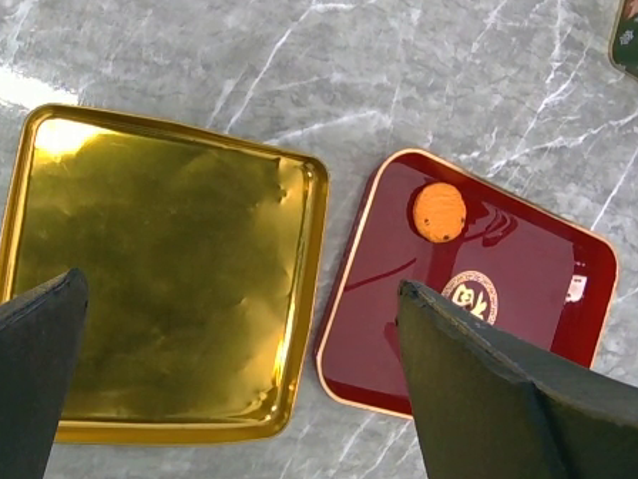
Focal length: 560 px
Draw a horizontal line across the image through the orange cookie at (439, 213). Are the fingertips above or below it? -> Below.
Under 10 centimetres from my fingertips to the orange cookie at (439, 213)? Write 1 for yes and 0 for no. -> 0
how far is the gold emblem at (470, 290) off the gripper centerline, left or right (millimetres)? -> 155 millimetres to the right.
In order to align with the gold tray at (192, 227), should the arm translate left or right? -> Left.
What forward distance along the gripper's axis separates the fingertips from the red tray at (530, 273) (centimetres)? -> 16.1 centimetres.
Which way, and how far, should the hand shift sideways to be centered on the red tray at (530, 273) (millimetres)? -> 208 millimetres to the right.
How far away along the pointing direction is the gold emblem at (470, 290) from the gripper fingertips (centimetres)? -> 13.9 centimetres.
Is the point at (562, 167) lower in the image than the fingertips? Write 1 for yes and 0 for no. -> 0.
